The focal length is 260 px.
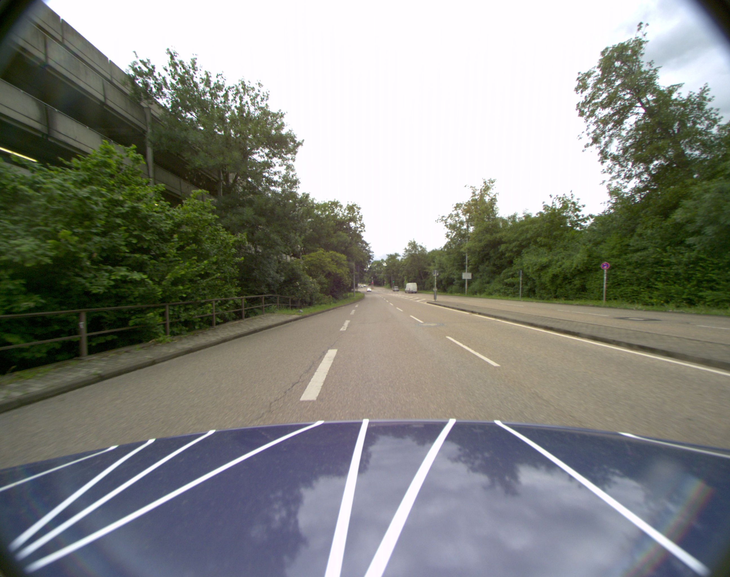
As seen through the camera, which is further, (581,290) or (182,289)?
(581,290)

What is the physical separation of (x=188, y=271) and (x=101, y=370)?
352 centimetres

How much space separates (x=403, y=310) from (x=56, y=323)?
1520 cm

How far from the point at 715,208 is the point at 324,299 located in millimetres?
22336

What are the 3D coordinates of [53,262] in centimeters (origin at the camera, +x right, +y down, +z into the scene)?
(-564, -53, 462)

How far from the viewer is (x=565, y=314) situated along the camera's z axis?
13.0m

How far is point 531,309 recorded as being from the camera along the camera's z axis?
1553 cm

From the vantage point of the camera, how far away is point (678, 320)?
10364mm

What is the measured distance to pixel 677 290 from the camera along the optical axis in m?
12.5

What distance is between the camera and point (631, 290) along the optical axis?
1492 centimetres

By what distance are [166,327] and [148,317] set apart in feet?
1.84

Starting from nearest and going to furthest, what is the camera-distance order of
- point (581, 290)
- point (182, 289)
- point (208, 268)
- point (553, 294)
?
point (182, 289) < point (208, 268) < point (581, 290) < point (553, 294)

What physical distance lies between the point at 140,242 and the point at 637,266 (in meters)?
23.2

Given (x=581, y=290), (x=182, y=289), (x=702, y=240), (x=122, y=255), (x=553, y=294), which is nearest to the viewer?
(x=122, y=255)

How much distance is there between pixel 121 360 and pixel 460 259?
42343 mm

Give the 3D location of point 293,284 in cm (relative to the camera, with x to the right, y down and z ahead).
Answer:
(-583, -53, 2040)

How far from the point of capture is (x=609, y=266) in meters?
15.7

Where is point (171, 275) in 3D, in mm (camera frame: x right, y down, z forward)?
(-5058, -404, 6665)

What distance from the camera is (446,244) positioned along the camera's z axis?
147 feet

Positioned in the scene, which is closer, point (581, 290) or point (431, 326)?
point (431, 326)

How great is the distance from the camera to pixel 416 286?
61080mm

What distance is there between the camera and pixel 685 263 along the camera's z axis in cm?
1202

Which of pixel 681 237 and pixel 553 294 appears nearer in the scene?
pixel 681 237
